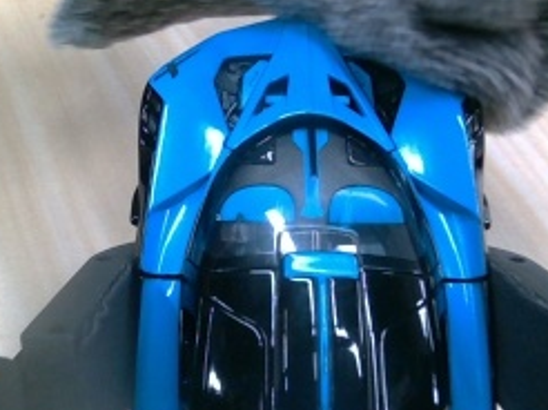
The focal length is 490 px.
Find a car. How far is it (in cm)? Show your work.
Pixel: (315, 391)
Edges: (139, 265), (486, 265)
Apparent size = 486 - 139 = 347 px
Real size: about 5.6 cm
Depth = focal length * real size / apparent size = 490 * 5.6 / 347 = 7.9 cm
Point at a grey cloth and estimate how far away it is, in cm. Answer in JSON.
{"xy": [504, 41], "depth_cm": 8.9}
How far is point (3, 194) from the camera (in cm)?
17.8
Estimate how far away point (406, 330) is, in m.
0.076
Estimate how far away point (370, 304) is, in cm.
7.5
